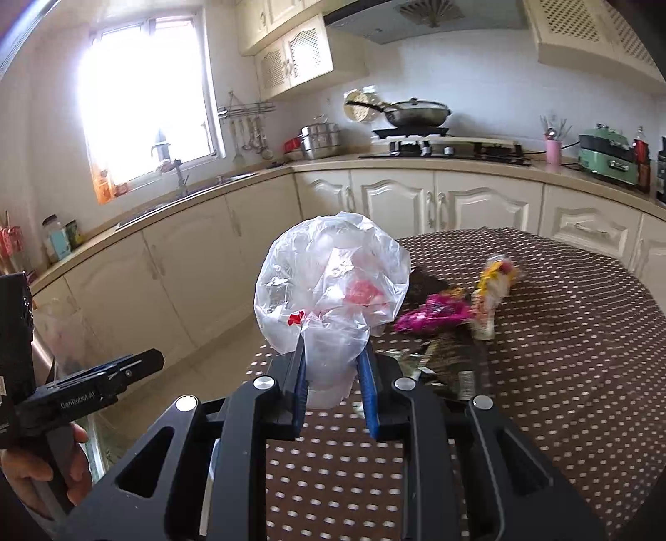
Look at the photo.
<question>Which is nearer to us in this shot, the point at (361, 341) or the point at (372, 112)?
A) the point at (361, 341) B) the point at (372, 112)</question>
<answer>A) the point at (361, 341)</answer>
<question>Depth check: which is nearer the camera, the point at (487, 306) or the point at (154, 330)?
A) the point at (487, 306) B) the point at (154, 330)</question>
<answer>A) the point at (487, 306)</answer>
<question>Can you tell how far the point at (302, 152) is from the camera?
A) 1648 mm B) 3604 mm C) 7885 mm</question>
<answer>A) 1648 mm</answer>
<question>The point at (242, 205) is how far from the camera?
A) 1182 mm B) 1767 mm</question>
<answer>A) 1182 mm</answer>
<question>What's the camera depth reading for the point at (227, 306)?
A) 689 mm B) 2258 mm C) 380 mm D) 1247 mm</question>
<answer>D) 1247 mm</answer>
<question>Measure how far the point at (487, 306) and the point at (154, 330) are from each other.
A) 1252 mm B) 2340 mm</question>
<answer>A) 1252 mm</answer>
